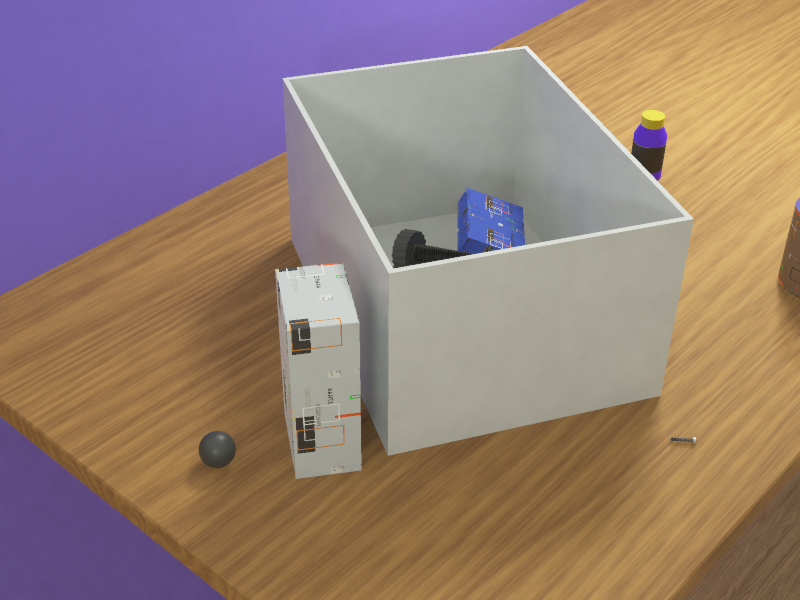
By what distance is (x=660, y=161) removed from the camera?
1.570 meters

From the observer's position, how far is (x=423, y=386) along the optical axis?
1.121 m

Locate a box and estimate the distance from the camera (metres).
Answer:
(320, 368), 1.057 metres

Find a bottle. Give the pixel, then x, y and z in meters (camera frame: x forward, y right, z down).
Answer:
(650,142), at (1.547, 0.329, -0.207)

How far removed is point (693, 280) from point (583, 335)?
1.026ft

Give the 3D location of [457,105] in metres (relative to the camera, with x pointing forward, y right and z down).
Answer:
(1.420, 0.069, -0.234)

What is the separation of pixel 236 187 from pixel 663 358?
2.101 ft

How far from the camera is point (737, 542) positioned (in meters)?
2.121

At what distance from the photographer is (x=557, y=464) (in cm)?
115.3

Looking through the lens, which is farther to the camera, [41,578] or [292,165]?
[41,578]

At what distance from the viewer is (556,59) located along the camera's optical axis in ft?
6.201

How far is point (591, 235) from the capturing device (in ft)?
3.545

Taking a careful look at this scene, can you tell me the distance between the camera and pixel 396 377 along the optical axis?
110.3 centimetres

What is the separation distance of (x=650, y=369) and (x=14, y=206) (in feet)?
2.379

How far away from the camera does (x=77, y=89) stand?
1330 millimetres

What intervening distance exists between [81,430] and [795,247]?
81.4cm

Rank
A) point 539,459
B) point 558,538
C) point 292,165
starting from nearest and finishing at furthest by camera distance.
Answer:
point 558,538, point 539,459, point 292,165

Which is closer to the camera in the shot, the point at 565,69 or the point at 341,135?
the point at 341,135

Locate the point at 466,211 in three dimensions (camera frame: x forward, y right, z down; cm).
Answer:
(133.4, 7.5, -10.0)
